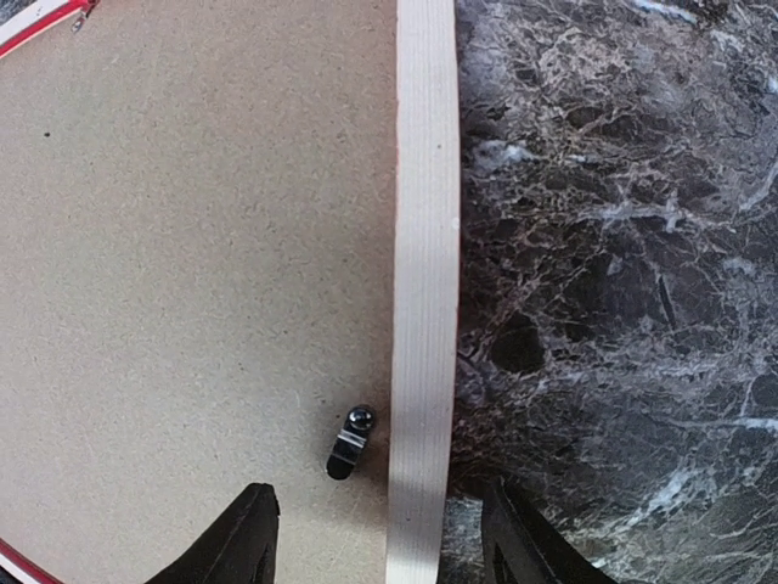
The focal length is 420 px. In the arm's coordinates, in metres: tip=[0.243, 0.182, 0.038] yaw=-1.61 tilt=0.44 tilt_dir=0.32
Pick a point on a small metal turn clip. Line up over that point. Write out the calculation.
Small metal turn clip: at (360, 420)
Going straight down, the gripper lands at: (388, 477)
Offset right in the image ≈ -0.009 m
Offset up in the image ≈ 0.015 m
Image right, in the arm's axes = (cos(yaw), sin(yaw)) = (cos(-1.61), sin(-1.61)) = (-0.039, -0.999)
Image up, in the arm's axes = (-sin(yaw), cos(yaw)) = (0.999, -0.039)
Move = offset right × image right + offset up × image up = -0.009 × (-0.039, -0.999) + 0.015 × (0.999, -0.039) = (0.015, 0.008) m
New position = tip + move = (0.243, 0.182) + (0.015, 0.008) = (0.258, 0.190) m
Distance to move = √(0.015² + 0.008²) = 0.017 m
Lined up to begin with (within 0.02 m)? 0.017 < 0.02, so yes
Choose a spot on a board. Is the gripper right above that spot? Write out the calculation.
Board: at (428, 96)
Going straight down, the gripper lands at: (388, 477)
Offset right in the image ≈ 0.012 m
Offset up in the image ≈ 0.103 m
Image right, in the arm's axes = (cos(yaw), sin(yaw)) = (cos(-1.61), sin(-1.61)) = (-0.039, -0.999)
Image up, in the arm's axes = (-sin(yaw), cos(yaw)) = (0.999, -0.039)
Move = offset right × image right + offset up × image up = 0.012 × (-0.039, -0.999) + 0.103 × (0.999, -0.039) = (0.102, -0.016) m
New position = tip + move = (0.243, 0.182) + (0.102, -0.016) = (0.345, 0.166) m
Distance to move = √(0.102² + (-0.016)²) = 0.103 m
Lined up (within 0.02 m)? 0.103 ≥ 0.02, so no
